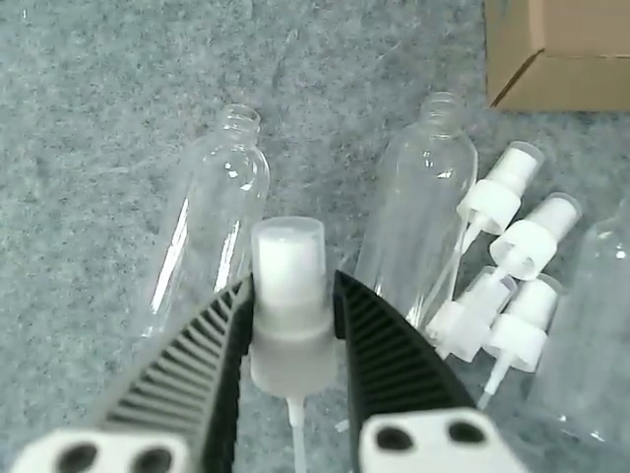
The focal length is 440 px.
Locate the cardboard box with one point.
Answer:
[560,48]

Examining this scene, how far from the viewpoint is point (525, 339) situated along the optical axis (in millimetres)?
195

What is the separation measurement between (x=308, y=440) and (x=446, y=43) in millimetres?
203

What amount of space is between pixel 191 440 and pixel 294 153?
0.166 meters

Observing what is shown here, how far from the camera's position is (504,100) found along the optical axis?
0.210m

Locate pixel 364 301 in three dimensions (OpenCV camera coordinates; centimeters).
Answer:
(1.4, 1.7, 12.0)

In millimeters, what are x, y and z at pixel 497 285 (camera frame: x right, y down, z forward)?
(82, 20, 199)

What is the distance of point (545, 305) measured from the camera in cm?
19.9

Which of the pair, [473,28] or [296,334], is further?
[473,28]

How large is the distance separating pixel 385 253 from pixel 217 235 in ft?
0.272

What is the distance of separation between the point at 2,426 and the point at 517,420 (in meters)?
0.242

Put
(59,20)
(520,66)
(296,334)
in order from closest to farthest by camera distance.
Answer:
(296,334)
(520,66)
(59,20)

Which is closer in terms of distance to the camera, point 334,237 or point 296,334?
point 296,334

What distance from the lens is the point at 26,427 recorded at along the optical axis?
0.700 ft

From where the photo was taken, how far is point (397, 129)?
8.64 inches

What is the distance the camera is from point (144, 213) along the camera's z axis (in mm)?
225

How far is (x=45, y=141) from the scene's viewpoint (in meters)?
0.233

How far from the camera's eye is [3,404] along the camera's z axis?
0.216 metres

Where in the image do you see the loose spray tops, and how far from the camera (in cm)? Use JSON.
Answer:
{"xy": [513, 256], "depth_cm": 19.8}
